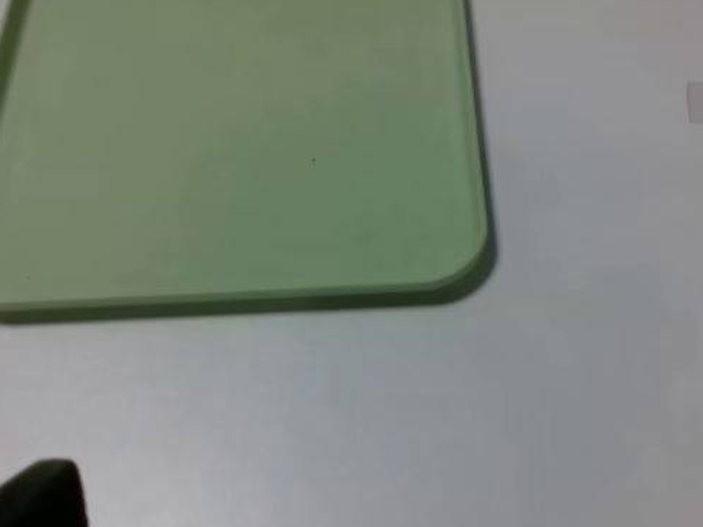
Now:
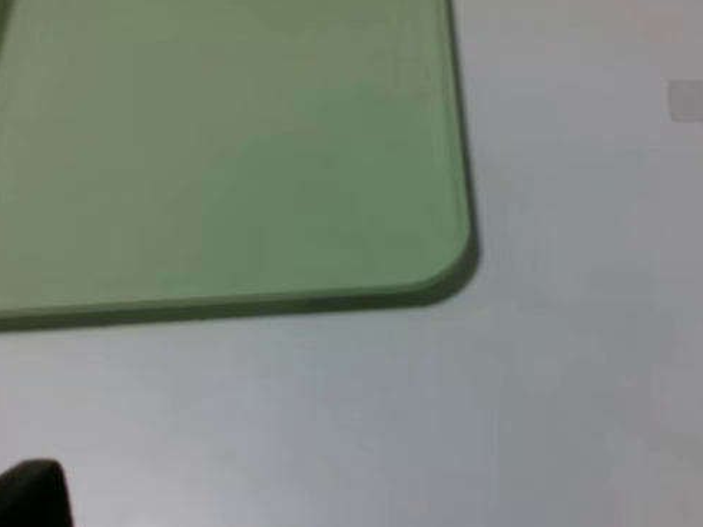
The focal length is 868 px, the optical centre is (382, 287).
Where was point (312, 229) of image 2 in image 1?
[329, 227]
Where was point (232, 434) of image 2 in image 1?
[247, 430]
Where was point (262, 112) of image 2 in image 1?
[280, 109]
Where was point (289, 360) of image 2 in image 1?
[305, 356]
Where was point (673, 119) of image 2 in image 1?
[691, 122]
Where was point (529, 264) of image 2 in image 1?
[545, 264]
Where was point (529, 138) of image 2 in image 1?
[546, 138]
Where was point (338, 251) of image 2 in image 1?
[354, 248]
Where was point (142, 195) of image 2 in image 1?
[159, 190]
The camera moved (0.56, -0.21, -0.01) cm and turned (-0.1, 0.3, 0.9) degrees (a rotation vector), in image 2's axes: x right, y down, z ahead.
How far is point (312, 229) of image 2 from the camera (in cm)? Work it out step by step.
Match in image 1: (329, 227)
Lens distortion: small
With the camera's turn undone = (329, 227) rotated by (0.1, -0.3, -0.9) degrees = (323, 226)
Parallax in x = 323 − 312 = 11 px
Pixels from centre = 323 − 382 = -59 px
Depth = (focal length × move right − pixels from centre × move ahead) / parallax = (868 × 0.56 − (-59) × (-0.01)) / 11 = (486.08 − 0.59) / 11 = 485.49 / 11 = 44.1 cm
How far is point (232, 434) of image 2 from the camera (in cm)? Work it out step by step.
Match in image 1: (247, 430)
Lens distortion: small
With the camera's turn undone = (247, 430) rotated by (0.1, -0.3, -0.9) degrees = (245, 431)
Parallax in x = 245 − 232 = 13 px
Pixels from centre = 245 − 382 = -137 px
Depth = (focal length × move right − pixels from centre × move ahead) / parallax = (868 × 0.56 − (-137) × (-0.01)) / 13 = (486.08 − 1.37) / 13 = 484.71 / 13 = 37.3 cm
